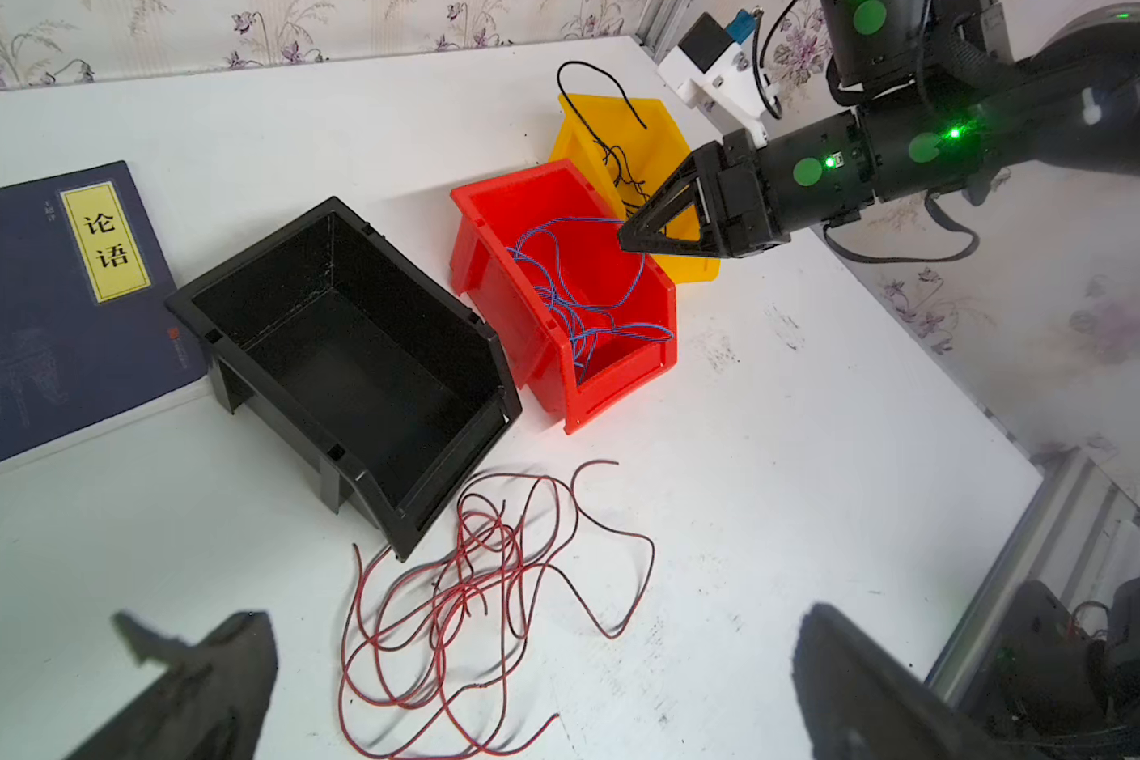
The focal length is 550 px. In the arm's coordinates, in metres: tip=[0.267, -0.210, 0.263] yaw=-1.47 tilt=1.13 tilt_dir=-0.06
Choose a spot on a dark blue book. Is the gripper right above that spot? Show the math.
Dark blue book: at (47, 342)
Going straight down, the gripper lands at: (388, 715)
Error right in the picture ≈ -0.226 m
Error up in the picture ≈ 0.170 m
Picture right, in the arm's axes = (cos(yaw), sin(yaw)) = (cos(-1.47), sin(-1.47)) = (0.101, -0.995)
Picture up, in the arm's axes = (-sin(yaw), cos(yaw)) = (0.995, 0.101)
Move = error right · picture right + error up · picture up = -0.226 · (0.101, -0.995) + 0.170 · (0.995, 0.101) = (0.146, 0.242) m
Target = tip + move = (0.267, -0.210) + (0.146, 0.242) = (0.413, 0.032) m
Length of the move = √(0.146² + 0.242²) = 0.283 m
Lined up (within 0.02 m)? 0.283 ≥ 0.02, so no
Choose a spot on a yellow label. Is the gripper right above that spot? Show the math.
Yellow label: at (117, 272)
Going straight down, the gripper lands at: (388, 715)
Error right in the picture ≈ -0.211 m
Error up in the picture ≈ 0.223 m
Picture right, in the arm's axes = (cos(yaw), sin(yaw)) = (cos(-1.47), sin(-1.47)) = (0.101, -0.995)
Picture up, in the arm's axes = (-sin(yaw), cos(yaw)) = (0.995, 0.101)
Move = error right · picture right + error up · picture up = -0.211 · (0.101, -0.995) + 0.223 · (0.995, 0.101) = (0.201, 0.232) m
Target = tip + move = (0.267, -0.210) + (0.201, 0.232) = (0.468, 0.022) m
Length of the move = √(0.201² + 0.232²) = 0.307 m
Lined up (within 0.02 m)? 0.307 ≥ 0.02, so no
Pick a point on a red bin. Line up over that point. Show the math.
Red bin: at (543, 194)
Going straight down, the gripper lands at: (388, 715)
Error right in the picture ≈ 0.069 m
Error up in the picture ≈ 0.338 m
Picture right, in the arm's axes = (cos(yaw), sin(yaw)) = (cos(-1.47), sin(-1.47)) = (0.101, -0.995)
Picture up, in the arm's axes = (-sin(yaw), cos(yaw)) = (0.995, 0.101)
Move = error right · picture right + error up · picture up = 0.069 · (0.101, -0.995) + 0.338 · (0.995, 0.101) = (0.343, -0.035) m
Target = tip + move = (0.267, -0.210) + (0.343, -0.035) = (0.610, -0.245) m
Length of the move = √(0.343² + (-0.035)²) = 0.345 m
Already lined up (within 0.02 m)? 0.345 ≥ 0.02, so no
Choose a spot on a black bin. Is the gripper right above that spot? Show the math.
Black bin: at (349, 349)
Going straight down, the gripper lands at: (388, 715)
Error right in the picture ≈ -0.059 m
Error up in the picture ≈ 0.202 m
Picture right, in the arm's axes = (cos(yaw), sin(yaw)) = (cos(-1.47), sin(-1.47)) = (0.101, -0.995)
Picture up, in the arm's axes = (-sin(yaw), cos(yaw)) = (0.995, 0.101)
Move = error right · picture right + error up · picture up = -0.059 · (0.101, -0.995) + 0.202 · (0.995, 0.101) = (0.195, 0.079) m
Target = tip + move = (0.267, -0.210) + (0.195, 0.079) = (0.462, -0.131) m
Length of the move = √(0.195² + 0.079²) = 0.210 m
Lined up (within 0.02 m)? 0.210 ≥ 0.02, so no
